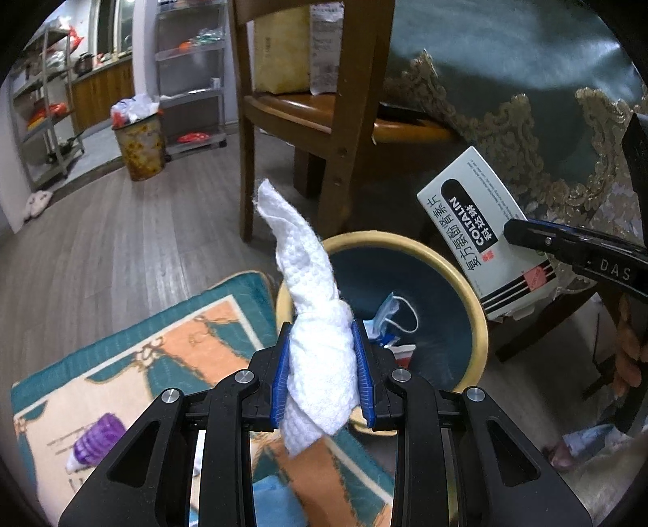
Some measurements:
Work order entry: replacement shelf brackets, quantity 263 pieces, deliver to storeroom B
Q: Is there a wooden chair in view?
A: Yes, a wooden chair stands behind the bin.
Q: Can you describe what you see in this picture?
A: My gripper holds a twisted white cloth above a trash bin, with a patterned mat, a wooden chair, a white box with Chinese text and metal shelves around a room with a grey floor.
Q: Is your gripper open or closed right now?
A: My gripper is closed around a white cloth.
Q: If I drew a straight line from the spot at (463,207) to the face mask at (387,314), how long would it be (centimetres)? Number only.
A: 27.8
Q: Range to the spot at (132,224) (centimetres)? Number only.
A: 68.3
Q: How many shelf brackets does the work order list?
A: 263 pieces
